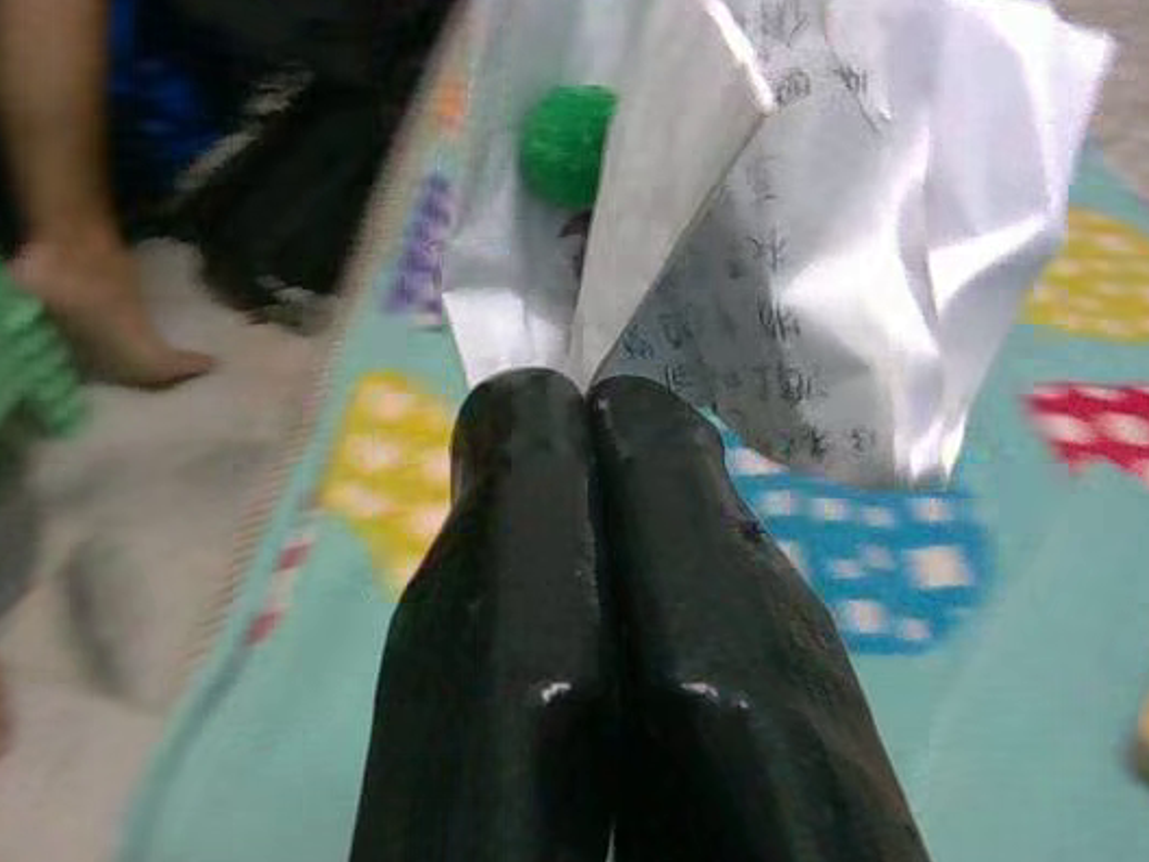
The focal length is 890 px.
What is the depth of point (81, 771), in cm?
75.6
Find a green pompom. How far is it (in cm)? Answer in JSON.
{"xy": [566, 125], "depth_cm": 12.8}
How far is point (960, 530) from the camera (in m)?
0.346
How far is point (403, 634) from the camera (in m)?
0.068
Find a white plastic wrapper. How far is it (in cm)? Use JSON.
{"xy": [847, 136], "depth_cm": 10.7}
